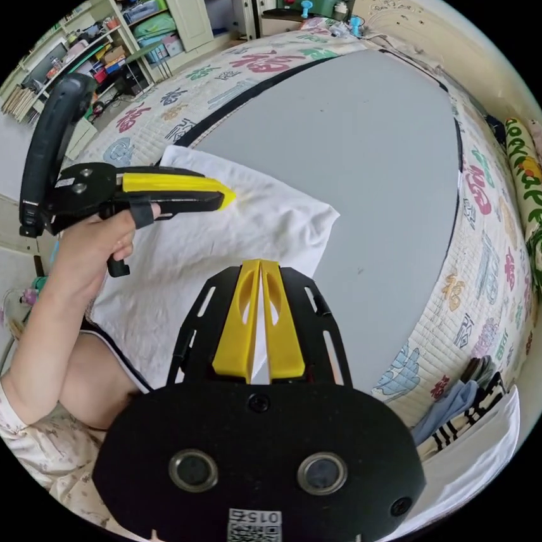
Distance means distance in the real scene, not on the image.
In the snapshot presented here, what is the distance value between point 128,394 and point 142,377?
0.091 metres

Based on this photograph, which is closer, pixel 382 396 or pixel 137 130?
pixel 382 396

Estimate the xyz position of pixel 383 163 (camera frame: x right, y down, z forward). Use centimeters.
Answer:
(28.9, -26.7, 35.2)

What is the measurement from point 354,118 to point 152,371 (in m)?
0.853

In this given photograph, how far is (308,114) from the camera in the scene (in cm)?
37.7

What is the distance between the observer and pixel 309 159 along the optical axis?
0.356 m

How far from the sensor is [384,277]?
1.051ft

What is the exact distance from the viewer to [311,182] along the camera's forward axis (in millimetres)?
348

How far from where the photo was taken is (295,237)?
32.1cm

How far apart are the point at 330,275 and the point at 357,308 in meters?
0.083

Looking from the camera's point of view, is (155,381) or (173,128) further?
(173,128)

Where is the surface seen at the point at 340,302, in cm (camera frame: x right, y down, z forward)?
(13.0, 5.8, 31.5)

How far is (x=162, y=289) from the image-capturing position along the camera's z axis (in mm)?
331

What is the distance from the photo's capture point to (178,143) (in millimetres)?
394

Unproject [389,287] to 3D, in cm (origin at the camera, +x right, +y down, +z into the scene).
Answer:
(24.1, 3.4, 31.8)

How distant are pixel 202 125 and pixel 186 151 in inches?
5.89

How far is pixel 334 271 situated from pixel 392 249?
0.480 feet

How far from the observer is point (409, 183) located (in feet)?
1.127

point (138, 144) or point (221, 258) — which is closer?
point (221, 258)

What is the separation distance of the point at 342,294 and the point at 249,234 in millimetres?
205

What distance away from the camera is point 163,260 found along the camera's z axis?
335mm
